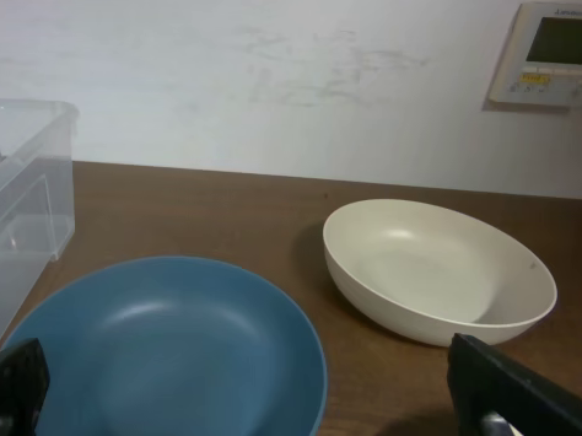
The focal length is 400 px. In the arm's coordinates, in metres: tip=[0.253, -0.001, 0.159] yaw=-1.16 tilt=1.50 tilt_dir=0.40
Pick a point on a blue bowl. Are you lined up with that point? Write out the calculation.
Blue bowl: pixel (170, 351)
Spot straight below the gripper: below the image
Error right in the image ~ -0.044 m
Error up in the image ~ 0.157 m
Image right, in the arm's axes = (cos(yaw), sin(yaw)) = (cos(-1.16), sin(-1.16)) = (0.399, -0.917)
Image up, in the arm's axes = (-sin(yaw), cos(yaw)) = (0.917, 0.399)
Move = error right * image right + error up * image up = -0.044 * (0.399, -0.917) + 0.157 * (0.917, 0.399) = (0.126, 0.103) m
Goal = tip + move = (0.253, -0.001) + (0.126, 0.103) = (0.379, 0.102) m
Distance to move = sqrt(0.126**2 + 0.103**2) = 0.163 m
Lined up (within 0.02 m)? 0.163 >= 0.02, so no
